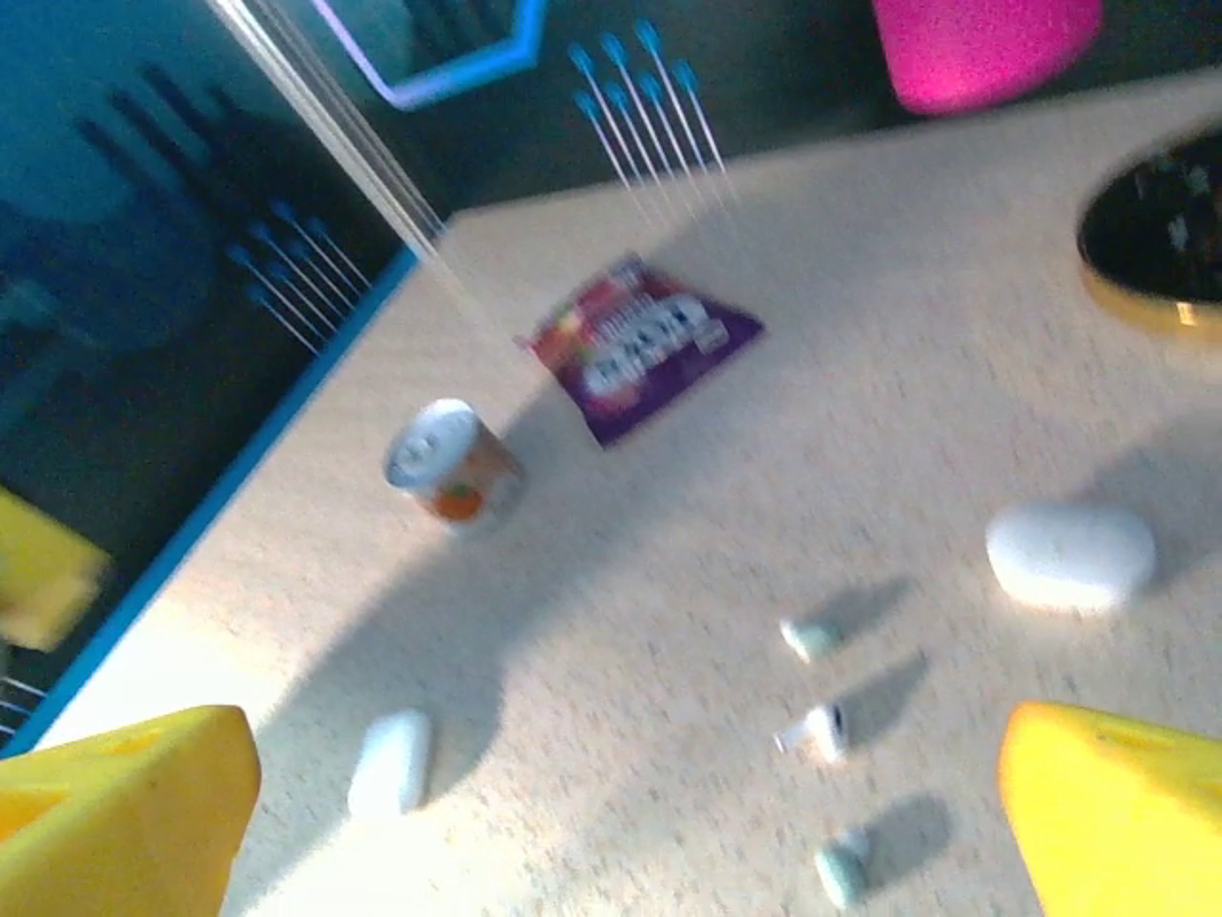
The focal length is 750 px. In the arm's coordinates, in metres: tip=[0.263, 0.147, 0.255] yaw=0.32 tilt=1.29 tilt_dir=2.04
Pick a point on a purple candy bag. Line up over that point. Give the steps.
Purple candy bag: at (634, 339)
Spot straight below the gripper: below the image
Gap right in the image ≈ -0.083 m
Gap up in the image ≈ 0.386 m
Image right, in the arm's axes = (cos(yaw), sin(yaw)) = (cos(0.32), sin(0.32)) = (0.949, 0.315)
Image up, in the arm's axes = (-sin(yaw), cos(yaw)) = (-0.315, 0.949)
Move = gap right · image right + gap up · image up = -0.083 · (0.949, 0.315) + 0.386 · (-0.315, 0.949) = (-0.200, 0.340) m
New position = tip + move = (0.263, 0.147) + (-0.200, 0.340) = (0.063, 0.487) m
Length of the move = √((-0.200)² + 0.340²) = 0.394 m
Lined up before moving (within 0.02 m)? 0.394 ≥ 0.02, so no
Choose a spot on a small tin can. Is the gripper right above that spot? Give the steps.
Small tin can: at (447, 459)
Spot straight below the gripper: below the image
Gap right in the image ≈ -0.209 m
Gap up in the image ≈ 0.305 m
Image right, in the arm's axes = (cos(yaw), sin(yaw)) = (cos(0.32), sin(0.32)) = (0.949, 0.315)
Image up, in the arm's axes = (-sin(yaw), cos(yaw)) = (-0.315, 0.949)
Move = gap right · image right + gap up · image up = -0.209 · (0.949, 0.315) + 0.305 · (-0.315, 0.949) = (-0.294, 0.224) m
New position = tip + move = (0.263, 0.147) + (-0.294, 0.224) = (-0.031, 0.371) m
Length of the move = √((-0.294)² + 0.224²) = 0.370 m
Lined up (within 0.02 m)? 0.370 ≥ 0.02, so no
